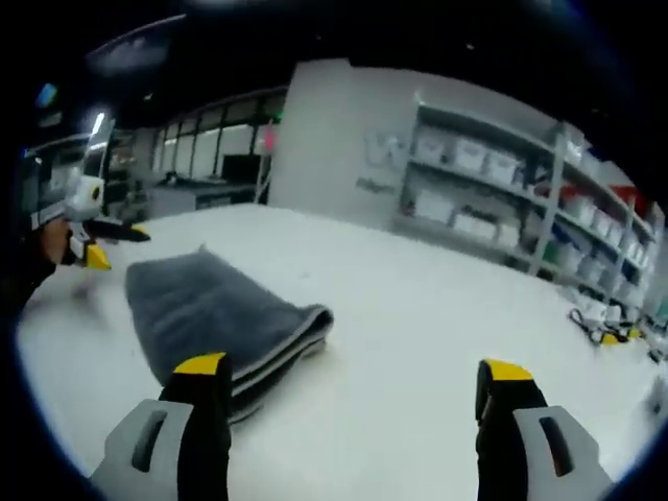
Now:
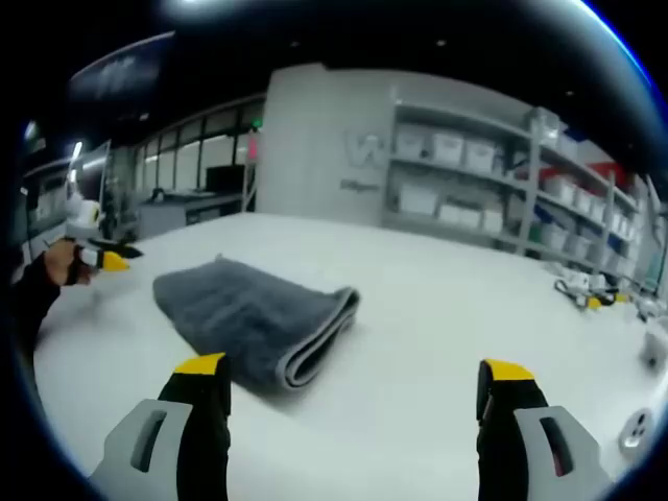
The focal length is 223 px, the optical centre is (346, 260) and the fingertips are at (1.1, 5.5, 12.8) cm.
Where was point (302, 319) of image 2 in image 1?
[258, 335]
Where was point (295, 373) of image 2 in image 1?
[233, 403]
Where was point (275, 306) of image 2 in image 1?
[232, 314]
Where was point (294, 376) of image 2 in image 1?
[233, 406]
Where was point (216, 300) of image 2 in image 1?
[176, 298]
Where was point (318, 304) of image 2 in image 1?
[282, 319]
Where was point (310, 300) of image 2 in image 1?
[274, 313]
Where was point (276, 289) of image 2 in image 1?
[240, 295]
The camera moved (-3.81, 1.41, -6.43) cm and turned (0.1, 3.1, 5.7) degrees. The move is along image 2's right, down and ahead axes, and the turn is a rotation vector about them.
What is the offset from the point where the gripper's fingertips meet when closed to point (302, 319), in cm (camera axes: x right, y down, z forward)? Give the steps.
In image 1: (258, 335)
Lens distortion: too large to triangulate
Estimated depth ~ 24.2 cm
Right of the camera ~ -5.0 cm
Down from the camera ~ 6.7 cm
Offset = (right, down, depth) - fingertips = (-5.0, 6.7, 24.2) - (1.1, 5.5, 12.8) = (-6.1, 1.2, 11.4) cm
Would closing now pinch that exact spot? no
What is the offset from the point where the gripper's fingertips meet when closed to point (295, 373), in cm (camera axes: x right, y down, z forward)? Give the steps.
In image 1: (233, 403)
Lens distortion: too large to triangulate
Estimated depth ~ 17.8 cm
Right of the camera ~ -4.6 cm
Down from the camera ~ 10.1 cm
Offset = (right, down, depth) - fingertips = (-4.6, 10.1, 17.8) - (1.1, 5.5, 12.8) = (-5.7, 4.6, 5.0) cm
Would closing now pinch that exact spot? no
